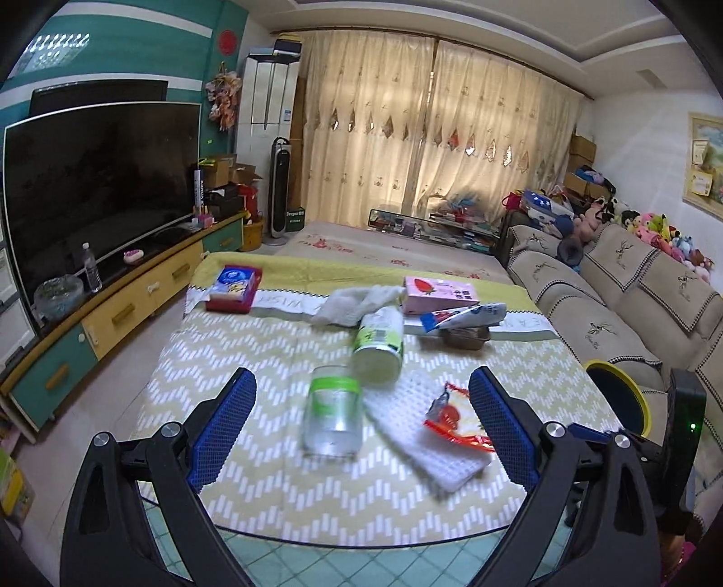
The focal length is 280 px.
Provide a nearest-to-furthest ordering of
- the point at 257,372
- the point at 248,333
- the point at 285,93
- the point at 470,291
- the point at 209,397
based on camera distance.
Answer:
1. the point at 209,397
2. the point at 257,372
3. the point at 248,333
4. the point at 470,291
5. the point at 285,93

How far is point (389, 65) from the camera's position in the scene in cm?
206.1

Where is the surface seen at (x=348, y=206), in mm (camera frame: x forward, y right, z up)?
(2891, -112, 988)

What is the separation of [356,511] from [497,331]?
355 millimetres

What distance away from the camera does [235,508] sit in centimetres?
15.8

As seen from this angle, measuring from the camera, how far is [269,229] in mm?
2477

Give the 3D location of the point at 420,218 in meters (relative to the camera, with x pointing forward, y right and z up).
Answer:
(2.770, 0.646, 0.826)

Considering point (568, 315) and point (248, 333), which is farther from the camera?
point (568, 315)

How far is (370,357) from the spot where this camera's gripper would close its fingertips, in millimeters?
140

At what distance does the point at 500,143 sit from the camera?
2.271 metres

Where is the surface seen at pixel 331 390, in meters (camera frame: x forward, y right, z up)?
(0.232, -0.024, -0.080)

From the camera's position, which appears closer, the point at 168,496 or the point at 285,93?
the point at 168,496

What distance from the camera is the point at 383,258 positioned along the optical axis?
2.007 meters

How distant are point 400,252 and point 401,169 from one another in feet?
3.757

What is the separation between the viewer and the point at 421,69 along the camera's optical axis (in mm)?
2034

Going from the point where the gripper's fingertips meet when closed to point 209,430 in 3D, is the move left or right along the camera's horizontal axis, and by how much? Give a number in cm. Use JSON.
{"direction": "left", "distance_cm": 4.4}

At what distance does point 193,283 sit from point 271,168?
2.153 meters

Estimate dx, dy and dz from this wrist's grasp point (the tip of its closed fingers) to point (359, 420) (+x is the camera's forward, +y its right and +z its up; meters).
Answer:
(0.090, 0.001, -0.070)

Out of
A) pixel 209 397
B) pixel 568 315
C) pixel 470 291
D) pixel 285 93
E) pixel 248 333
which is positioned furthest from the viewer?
pixel 285 93

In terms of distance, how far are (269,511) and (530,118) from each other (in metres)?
3.316

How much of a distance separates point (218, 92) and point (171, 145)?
788 millimetres

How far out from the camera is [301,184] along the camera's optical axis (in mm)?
2768

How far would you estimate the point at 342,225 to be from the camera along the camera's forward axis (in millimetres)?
2663

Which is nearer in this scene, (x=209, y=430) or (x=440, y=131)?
(x=209, y=430)

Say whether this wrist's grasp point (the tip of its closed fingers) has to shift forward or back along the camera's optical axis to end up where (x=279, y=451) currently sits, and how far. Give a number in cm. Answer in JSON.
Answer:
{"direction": "forward", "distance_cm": 8.3}

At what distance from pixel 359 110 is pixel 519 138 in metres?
1.696

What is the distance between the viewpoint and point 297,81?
200.7 cm
